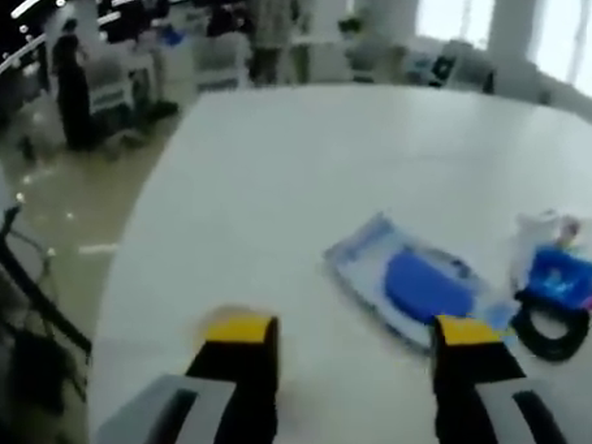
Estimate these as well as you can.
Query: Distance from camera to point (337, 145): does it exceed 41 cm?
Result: Yes
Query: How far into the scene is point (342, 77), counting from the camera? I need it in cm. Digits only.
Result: 253.3
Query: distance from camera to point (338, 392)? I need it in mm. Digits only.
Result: 203
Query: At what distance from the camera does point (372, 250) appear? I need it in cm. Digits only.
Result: 30.4
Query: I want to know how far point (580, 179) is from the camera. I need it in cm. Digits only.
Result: 44.0
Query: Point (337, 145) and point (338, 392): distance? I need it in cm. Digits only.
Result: 45.3
